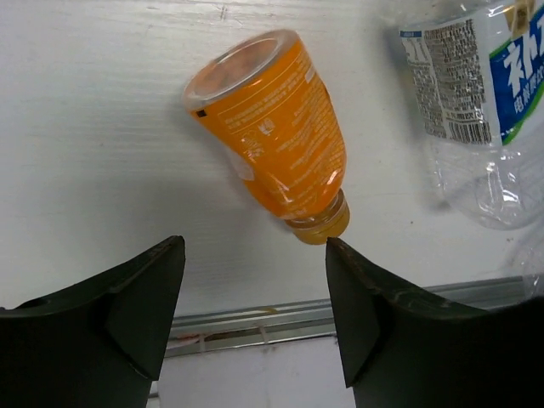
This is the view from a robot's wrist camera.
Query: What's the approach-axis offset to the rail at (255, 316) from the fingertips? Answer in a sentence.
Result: Depth-wise, along the approach, the rail at (255, 316) lies in front of the fingers by 2.0 centimetres.
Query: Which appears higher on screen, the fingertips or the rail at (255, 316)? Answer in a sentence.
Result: The fingertips are higher in the picture.
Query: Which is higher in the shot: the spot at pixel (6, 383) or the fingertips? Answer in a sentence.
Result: The fingertips are higher in the shot.
